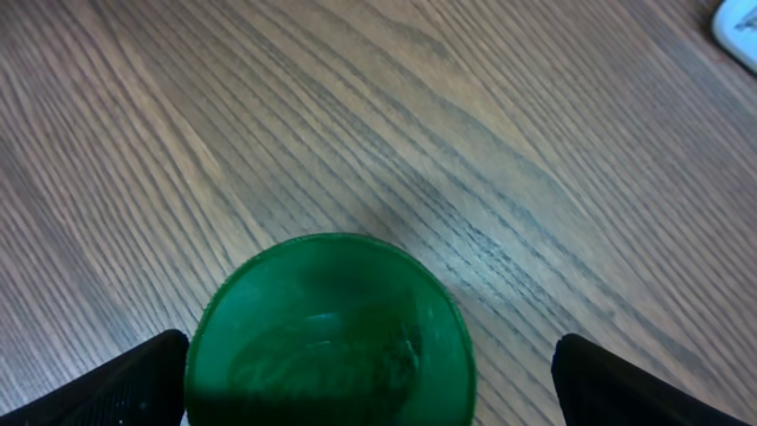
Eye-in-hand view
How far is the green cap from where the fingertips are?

1.6 cm

